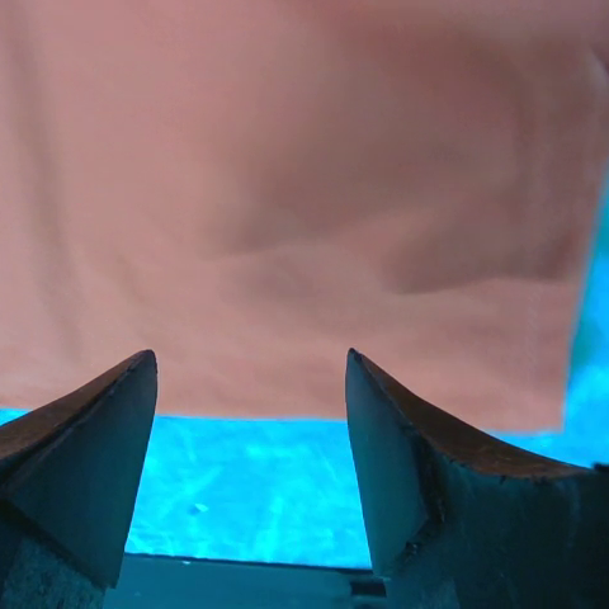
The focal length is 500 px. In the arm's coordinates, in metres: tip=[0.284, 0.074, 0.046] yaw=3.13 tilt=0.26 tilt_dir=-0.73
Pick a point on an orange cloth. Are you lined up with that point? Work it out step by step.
Orange cloth: pixel (249, 189)
Going straight down, the gripper lands at: (272, 288)
Offset right in the picture ≈ -0.007 m
Offset up in the picture ≈ 0.038 m
Picture right, in the arm's axes = (cos(yaw), sin(yaw)) = (cos(3.13), sin(3.13)) = (-1.000, 0.012)
Picture up, in the arm's axes = (-sin(yaw), cos(yaw)) = (-0.012, -1.000)
Move = offset right × picture right + offset up × picture up = -0.007 × (-1.000, 0.012) + 0.038 × (-0.012, -1.000) = (0.007, -0.038) m
Goal = tip + move = (0.284, 0.074) + (0.007, -0.038) = (0.291, 0.036) m
Distance to move = √(0.007² + (-0.038)²) = 0.039 m
Lined up (within 0.02 m)? 0.039 ≥ 0.02, so no
